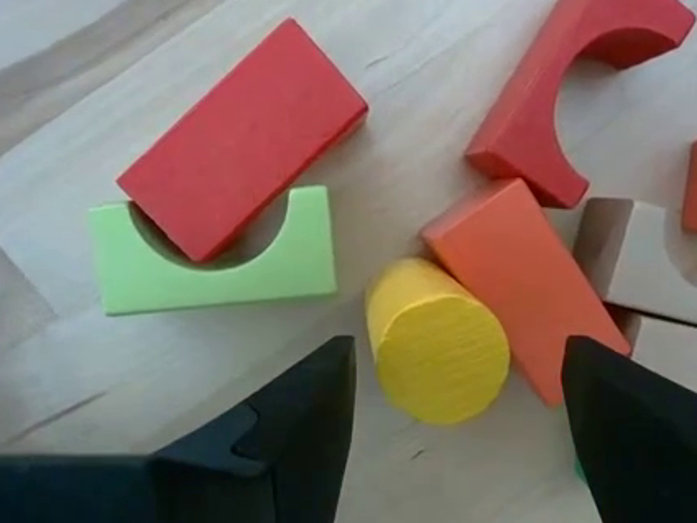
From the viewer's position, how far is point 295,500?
68 mm

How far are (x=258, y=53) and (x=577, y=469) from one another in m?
0.17

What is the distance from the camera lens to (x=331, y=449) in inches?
3.35

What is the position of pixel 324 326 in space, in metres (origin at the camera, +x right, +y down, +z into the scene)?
(-0.007, 0.021, 0.174)

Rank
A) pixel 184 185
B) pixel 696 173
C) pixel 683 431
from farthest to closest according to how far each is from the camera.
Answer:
pixel 696 173
pixel 184 185
pixel 683 431

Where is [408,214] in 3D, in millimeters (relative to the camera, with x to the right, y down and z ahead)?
(19, -15, 169)

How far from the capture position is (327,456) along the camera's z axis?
8.3 centimetres

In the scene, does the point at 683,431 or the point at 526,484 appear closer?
the point at 683,431

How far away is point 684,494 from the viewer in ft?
0.20

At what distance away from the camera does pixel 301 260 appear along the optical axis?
0.14 m

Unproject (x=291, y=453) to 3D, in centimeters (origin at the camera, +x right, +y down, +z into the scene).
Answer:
(-0.7, 2.4, 6.6)

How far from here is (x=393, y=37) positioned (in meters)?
0.16

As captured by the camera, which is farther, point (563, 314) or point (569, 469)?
point (569, 469)

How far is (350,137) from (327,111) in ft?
0.10

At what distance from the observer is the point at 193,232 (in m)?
0.14

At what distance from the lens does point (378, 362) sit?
0.11 metres

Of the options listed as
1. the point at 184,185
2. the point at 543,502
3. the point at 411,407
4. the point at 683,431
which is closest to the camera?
the point at 683,431

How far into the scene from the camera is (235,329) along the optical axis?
17.4cm

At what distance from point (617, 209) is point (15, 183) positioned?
6.98 inches

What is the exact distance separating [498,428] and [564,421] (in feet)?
0.08

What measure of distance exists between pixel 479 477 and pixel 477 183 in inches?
4.01

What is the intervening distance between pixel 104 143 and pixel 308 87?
7.0 centimetres

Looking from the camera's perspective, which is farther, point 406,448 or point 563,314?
point 406,448
